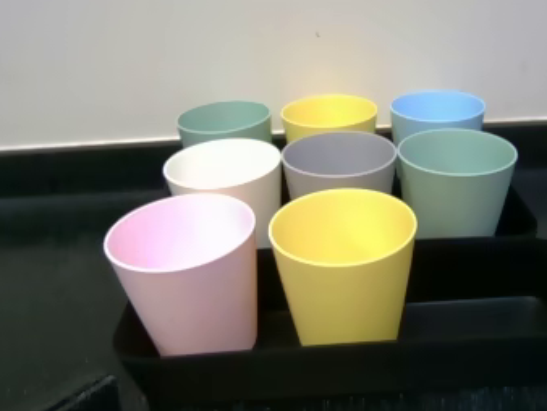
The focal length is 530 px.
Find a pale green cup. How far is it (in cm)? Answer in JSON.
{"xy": [457, 162], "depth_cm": 37.2}
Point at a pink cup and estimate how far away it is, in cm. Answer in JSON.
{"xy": [180, 249], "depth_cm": 30.2}
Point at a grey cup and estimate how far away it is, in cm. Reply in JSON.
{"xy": [339, 159], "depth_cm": 37.7}
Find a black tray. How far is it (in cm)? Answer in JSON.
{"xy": [507, 321], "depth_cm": 33.1}
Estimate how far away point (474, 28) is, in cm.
44.7
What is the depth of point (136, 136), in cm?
49.8
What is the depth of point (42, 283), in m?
0.39
